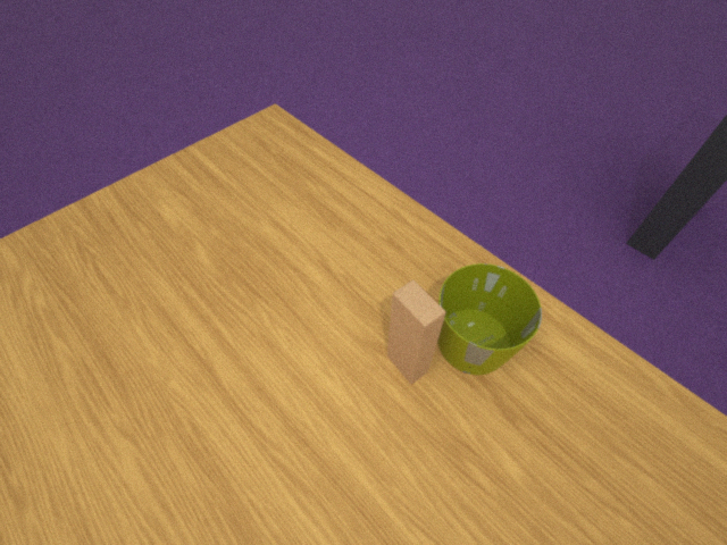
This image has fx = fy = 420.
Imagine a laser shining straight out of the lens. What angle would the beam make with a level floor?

Approx. 54 degrees

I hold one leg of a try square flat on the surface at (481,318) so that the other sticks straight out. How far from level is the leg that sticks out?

Approx. 88 degrees

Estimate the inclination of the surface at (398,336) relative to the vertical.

Approx. 0 degrees

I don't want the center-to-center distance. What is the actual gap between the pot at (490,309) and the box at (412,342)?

Approx. 1.6 cm

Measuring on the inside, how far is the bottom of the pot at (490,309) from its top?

Approx. 7.8 cm

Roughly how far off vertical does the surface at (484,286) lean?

Approx. 7 degrees

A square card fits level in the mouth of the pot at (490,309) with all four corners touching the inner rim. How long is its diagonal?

Approx. 9.8 cm

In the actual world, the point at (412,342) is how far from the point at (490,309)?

Approx. 14.9 cm

